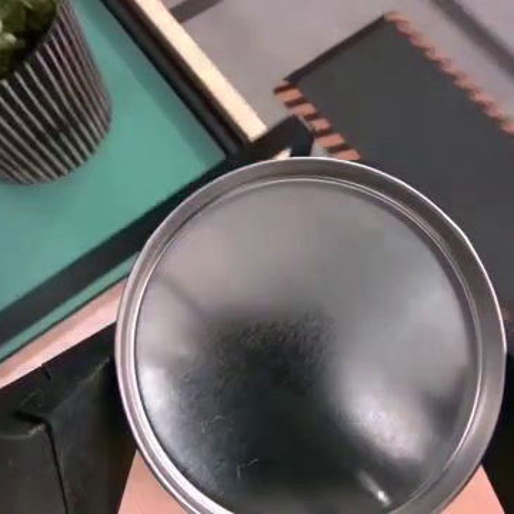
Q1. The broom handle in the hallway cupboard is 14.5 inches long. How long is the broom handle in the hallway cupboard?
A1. The broom handle is 14.5 inches long.

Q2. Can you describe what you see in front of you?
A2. A round, shiny metal object with a raised rim fills much of the view. At the upper left, a plant in a striped pot stands on a coloured surface with a dark edge. Behind them is a grey floor with a dark mat that has striped edging.

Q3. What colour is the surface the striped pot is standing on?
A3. Teal green.

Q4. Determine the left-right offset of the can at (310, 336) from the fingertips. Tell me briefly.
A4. I'd say 3 millimeters to the left.

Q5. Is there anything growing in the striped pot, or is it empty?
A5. It has a green plant in it.

